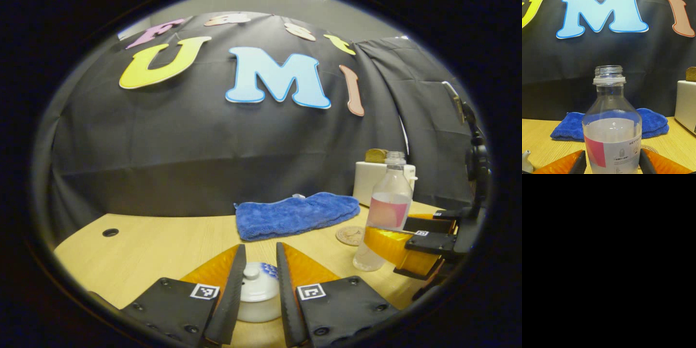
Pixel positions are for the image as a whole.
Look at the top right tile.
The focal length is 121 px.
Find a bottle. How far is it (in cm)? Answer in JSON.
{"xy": [612, 141], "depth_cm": 9.5}
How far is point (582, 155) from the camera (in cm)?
12.4
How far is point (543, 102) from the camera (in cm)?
44.3
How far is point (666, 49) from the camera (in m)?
0.40
